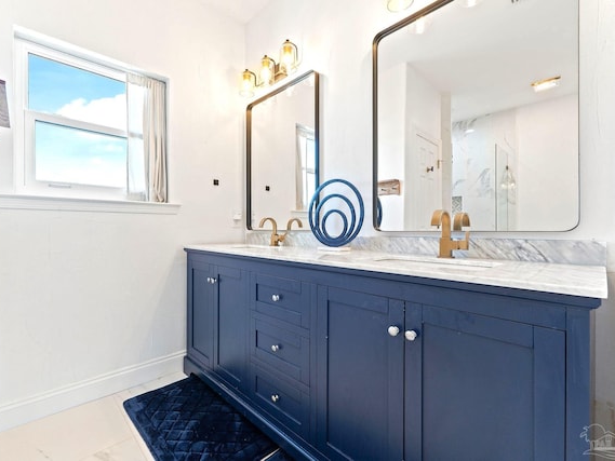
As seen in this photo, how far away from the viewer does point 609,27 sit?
1176 millimetres

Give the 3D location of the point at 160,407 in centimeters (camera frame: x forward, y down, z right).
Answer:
(176, 101, -84)

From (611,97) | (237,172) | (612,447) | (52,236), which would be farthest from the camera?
(237,172)

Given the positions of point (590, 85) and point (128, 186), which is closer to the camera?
point (590, 85)

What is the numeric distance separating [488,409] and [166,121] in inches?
92.7

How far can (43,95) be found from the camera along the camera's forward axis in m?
1.79

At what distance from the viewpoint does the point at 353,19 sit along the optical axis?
190cm

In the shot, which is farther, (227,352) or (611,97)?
(227,352)

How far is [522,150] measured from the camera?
135cm

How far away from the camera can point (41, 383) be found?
5.54 feet

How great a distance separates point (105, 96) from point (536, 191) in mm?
2474

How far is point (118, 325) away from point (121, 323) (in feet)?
0.07

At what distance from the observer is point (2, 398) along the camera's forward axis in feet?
5.14

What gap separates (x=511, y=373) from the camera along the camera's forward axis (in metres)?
0.85

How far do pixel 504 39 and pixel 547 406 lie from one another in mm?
1424

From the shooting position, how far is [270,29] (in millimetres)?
2422

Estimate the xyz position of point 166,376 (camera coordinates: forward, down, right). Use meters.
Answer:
(2.17, 1.02, -0.98)

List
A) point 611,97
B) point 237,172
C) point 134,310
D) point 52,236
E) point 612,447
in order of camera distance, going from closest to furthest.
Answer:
1. point 612,447
2. point 611,97
3. point 52,236
4. point 134,310
5. point 237,172

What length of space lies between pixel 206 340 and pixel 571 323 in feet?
6.10

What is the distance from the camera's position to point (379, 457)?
3.59ft

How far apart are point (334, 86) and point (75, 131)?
5.37 ft

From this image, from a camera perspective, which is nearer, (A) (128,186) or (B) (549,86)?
(B) (549,86)

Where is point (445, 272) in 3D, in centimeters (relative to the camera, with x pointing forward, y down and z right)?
(98, 13, 42)
